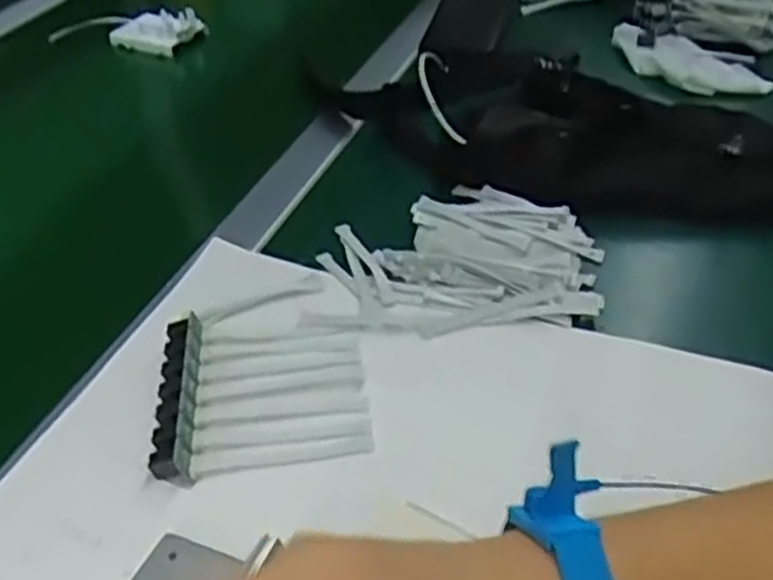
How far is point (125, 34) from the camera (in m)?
0.886
